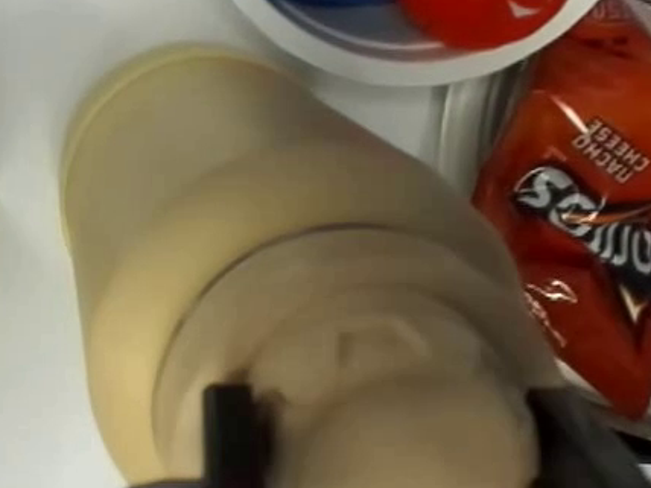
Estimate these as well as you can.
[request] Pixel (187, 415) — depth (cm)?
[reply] around 18.2 centimeters
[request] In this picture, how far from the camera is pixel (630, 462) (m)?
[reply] around 0.145 meters
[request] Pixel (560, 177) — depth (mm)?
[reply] around 386 millimeters
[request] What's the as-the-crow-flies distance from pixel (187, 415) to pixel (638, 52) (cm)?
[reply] around 24.8 centimeters
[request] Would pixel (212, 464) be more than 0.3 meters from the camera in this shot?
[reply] no
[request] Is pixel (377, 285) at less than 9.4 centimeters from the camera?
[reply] no
